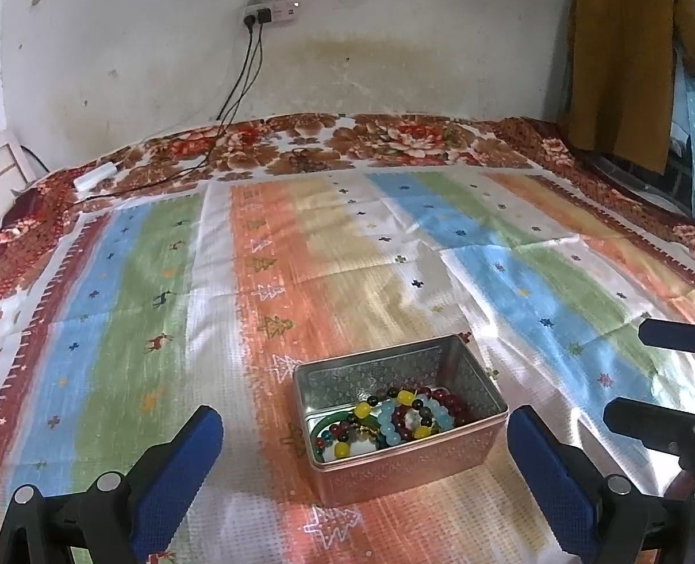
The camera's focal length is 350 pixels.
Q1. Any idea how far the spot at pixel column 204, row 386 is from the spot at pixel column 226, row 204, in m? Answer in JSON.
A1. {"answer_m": 0.457}

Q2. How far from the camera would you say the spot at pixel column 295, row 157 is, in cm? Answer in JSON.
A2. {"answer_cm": 91.2}

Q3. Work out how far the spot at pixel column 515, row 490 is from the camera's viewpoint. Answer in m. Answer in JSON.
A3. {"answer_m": 0.219}

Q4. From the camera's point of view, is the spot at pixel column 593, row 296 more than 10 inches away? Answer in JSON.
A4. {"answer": true}

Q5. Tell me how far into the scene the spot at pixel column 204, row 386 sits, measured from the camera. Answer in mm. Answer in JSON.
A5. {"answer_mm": 313}

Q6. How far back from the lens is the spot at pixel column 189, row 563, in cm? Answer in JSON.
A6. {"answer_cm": 17.1}

